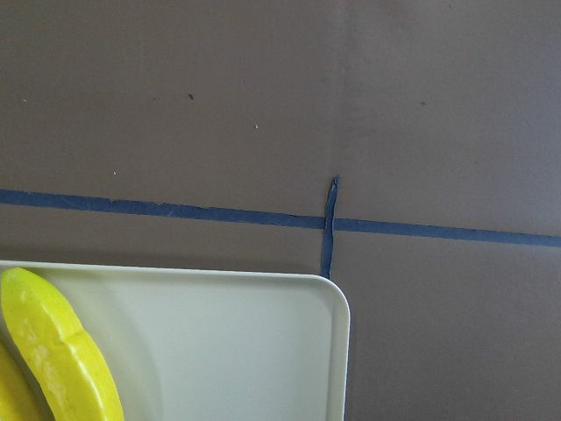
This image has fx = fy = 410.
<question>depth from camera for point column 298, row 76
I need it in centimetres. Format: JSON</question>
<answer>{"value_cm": 33}</answer>
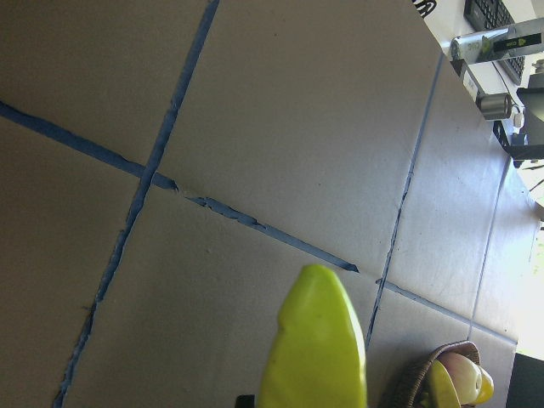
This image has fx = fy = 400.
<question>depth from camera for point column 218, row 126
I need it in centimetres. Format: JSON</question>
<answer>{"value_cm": 36}</answer>
